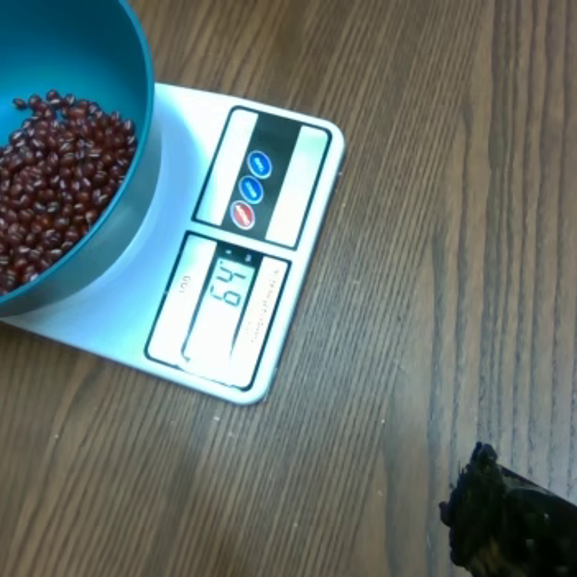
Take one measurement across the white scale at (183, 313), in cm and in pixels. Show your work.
True span ≈ 15.1 cm
Opposite edges: (133, 366), (226, 95)
Apparent span = sqrt((226 - 133)^2 + (366 - 95)^2) = 287 px
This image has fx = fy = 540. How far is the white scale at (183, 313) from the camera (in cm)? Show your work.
Depth = focal length * true span / apparent span = 540 * 15.1 / 287 = 28.4 cm
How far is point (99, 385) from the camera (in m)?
0.286
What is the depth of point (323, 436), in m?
0.256
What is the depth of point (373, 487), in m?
0.246
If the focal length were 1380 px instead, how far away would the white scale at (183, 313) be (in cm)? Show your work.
Depth = focal length * true span / apparent span = 1380 * 15.1 / 287 = 72.6 cm
